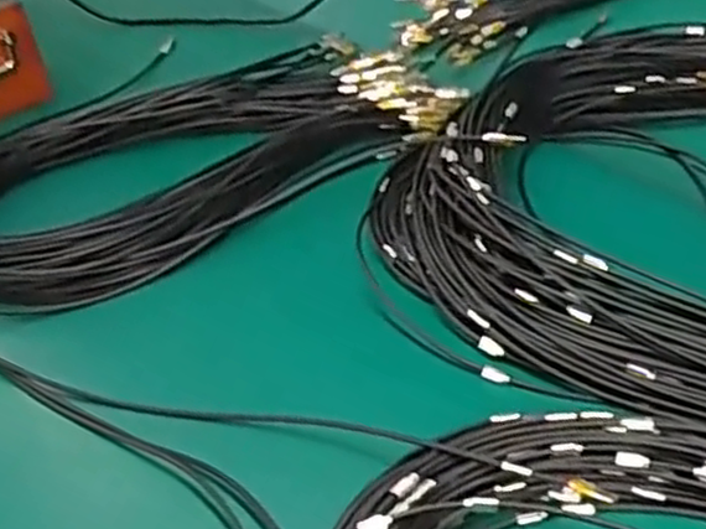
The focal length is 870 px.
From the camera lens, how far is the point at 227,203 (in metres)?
0.711

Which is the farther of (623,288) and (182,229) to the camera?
(182,229)

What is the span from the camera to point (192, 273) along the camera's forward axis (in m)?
0.684

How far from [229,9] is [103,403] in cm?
69.5

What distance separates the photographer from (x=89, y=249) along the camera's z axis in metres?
0.677

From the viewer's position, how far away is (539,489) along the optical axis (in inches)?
18.27

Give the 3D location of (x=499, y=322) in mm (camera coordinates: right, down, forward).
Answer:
(94, 38, 556)

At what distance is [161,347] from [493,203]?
0.267 meters

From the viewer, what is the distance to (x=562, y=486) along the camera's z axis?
1.524ft

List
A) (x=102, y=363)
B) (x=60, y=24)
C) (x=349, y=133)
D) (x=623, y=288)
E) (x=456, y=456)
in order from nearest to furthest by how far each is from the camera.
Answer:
(x=456, y=456), (x=623, y=288), (x=102, y=363), (x=349, y=133), (x=60, y=24)

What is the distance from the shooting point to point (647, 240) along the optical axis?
0.632 meters

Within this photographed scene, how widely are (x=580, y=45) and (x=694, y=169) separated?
160mm

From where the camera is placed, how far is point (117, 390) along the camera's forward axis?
2.019ft

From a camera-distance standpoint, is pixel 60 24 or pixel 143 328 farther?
pixel 60 24

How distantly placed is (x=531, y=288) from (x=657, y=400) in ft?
0.356

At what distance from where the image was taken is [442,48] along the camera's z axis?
0.930 m

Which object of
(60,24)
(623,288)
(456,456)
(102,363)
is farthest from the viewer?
(60,24)

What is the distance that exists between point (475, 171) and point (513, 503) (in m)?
0.287

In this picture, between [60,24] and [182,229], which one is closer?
[182,229]

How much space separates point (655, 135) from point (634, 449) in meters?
0.373

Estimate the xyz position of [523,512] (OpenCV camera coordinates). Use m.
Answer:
(0.091, 0.133, 0.460)

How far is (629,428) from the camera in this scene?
1.569ft

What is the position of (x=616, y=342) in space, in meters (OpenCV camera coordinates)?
(0.162, 0.048, 0.531)
